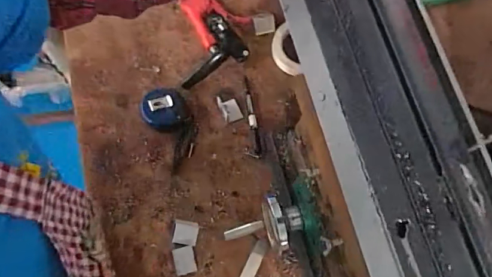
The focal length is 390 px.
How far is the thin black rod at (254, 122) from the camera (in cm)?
65.7
